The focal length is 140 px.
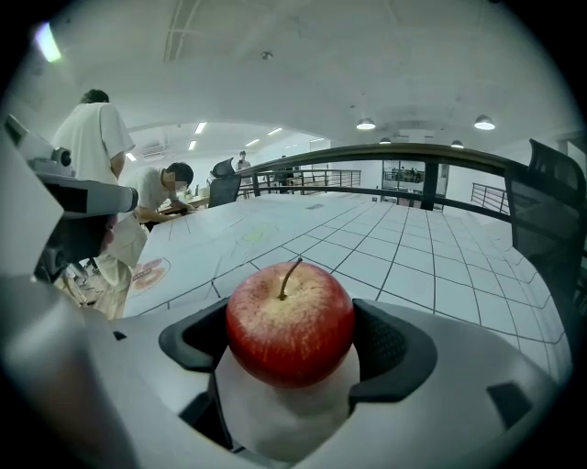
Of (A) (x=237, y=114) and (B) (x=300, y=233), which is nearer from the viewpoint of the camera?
(B) (x=300, y=233)

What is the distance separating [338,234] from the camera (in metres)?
0.30

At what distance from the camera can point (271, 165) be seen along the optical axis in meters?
1.10

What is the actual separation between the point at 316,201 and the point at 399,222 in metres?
0.37

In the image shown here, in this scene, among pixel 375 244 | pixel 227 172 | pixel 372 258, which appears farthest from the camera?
pixel 227 172

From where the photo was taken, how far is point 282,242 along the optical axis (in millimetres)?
288

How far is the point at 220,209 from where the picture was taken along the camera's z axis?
2.322 ft

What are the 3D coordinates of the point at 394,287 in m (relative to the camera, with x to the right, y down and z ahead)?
(0.129, 0.070, 0.144)

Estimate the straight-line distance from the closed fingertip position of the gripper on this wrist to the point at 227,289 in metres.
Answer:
0.11

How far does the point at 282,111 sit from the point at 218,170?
9.228 feet

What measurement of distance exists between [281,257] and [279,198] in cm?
64.1

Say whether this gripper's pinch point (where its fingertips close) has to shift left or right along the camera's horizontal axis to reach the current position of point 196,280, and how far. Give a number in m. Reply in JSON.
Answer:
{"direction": "left", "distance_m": 0.146}

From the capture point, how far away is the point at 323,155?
757 mm

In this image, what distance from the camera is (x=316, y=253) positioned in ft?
0.78

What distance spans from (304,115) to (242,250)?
4.40 meters

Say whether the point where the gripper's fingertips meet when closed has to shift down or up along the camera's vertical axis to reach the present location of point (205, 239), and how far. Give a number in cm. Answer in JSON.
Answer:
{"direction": "up", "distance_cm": 3.2}

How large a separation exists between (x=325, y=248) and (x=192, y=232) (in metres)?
0.43

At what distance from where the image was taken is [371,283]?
0.518 ft

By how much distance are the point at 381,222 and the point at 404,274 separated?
0.704 feet

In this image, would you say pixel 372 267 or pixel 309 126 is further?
pixel 309 126

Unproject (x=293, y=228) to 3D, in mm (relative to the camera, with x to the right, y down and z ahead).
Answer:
(2, -9, 351)

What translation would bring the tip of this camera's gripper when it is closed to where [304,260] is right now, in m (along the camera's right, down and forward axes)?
(0.026, -0.007, 0.113)

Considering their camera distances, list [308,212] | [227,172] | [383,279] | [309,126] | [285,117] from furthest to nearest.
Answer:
[309,126] → [285,117] → [227,172] → [308,212] → [383,279]

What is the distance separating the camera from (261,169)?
4.005 ft

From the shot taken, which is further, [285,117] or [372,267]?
[285,117]

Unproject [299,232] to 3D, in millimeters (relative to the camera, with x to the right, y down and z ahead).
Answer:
(17, 1, 327)

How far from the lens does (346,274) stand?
0.18 meters
